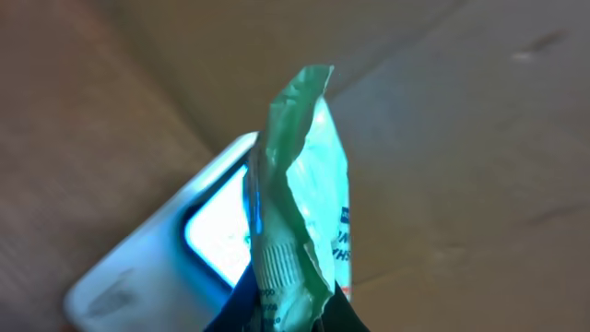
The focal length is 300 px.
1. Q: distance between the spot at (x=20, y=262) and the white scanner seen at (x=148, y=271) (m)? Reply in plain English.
Straight-line distance, the spot at (x=20, y=262) to the white scanner seen at (x=148, y=271): 0.067 m.
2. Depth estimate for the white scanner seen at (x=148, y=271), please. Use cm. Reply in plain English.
In this image, the depth of the white scanner seen at (x=148, y=271) is roughly 12.4 cm.
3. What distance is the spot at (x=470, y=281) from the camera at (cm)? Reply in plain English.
The spot at (x=470, y=281) appears at a camera distance of 22.5 cm.
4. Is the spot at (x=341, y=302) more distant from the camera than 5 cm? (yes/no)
yes
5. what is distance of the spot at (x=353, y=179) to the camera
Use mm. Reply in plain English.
Measured from the camera, the spot at (x=353, y=179) is 236 mm away.
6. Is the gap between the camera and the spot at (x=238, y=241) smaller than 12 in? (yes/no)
yes
